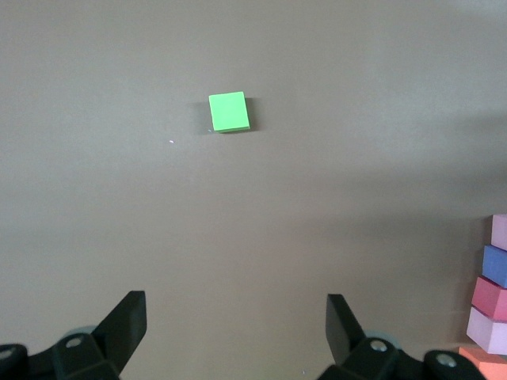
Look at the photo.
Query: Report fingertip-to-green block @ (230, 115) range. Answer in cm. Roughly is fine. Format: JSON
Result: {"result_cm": 40}
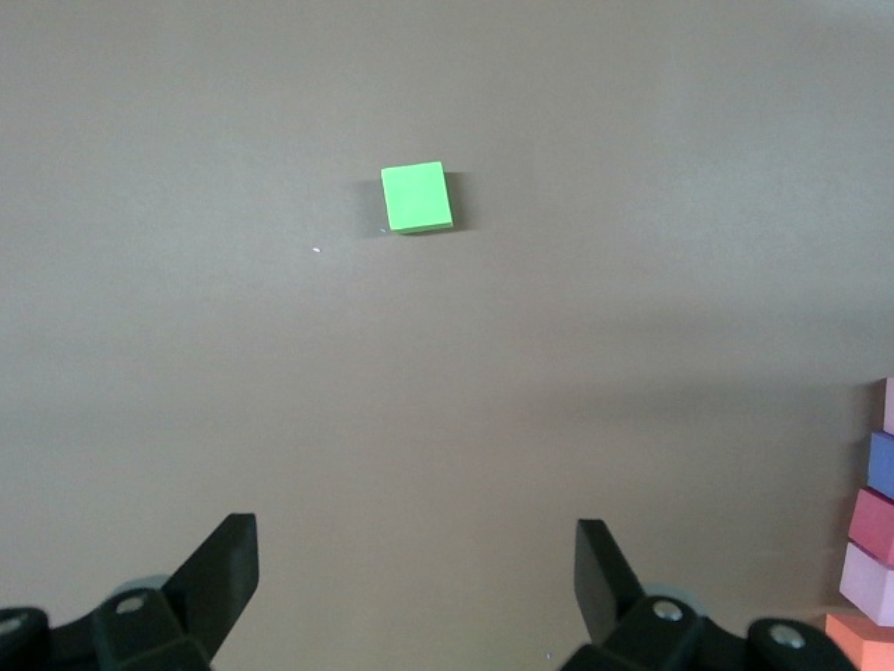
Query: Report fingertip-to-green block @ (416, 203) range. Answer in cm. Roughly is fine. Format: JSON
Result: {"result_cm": 41}
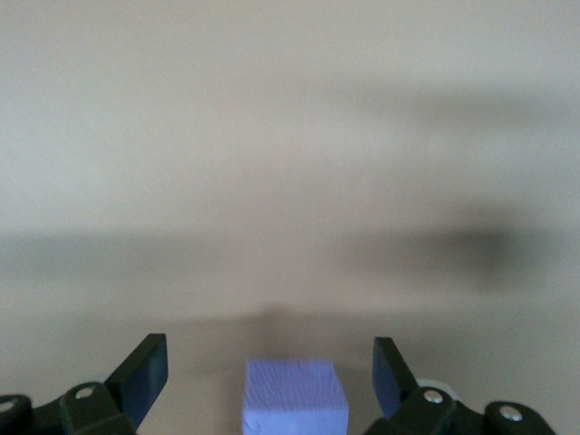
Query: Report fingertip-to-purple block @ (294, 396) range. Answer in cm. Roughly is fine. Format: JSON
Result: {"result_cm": 5}
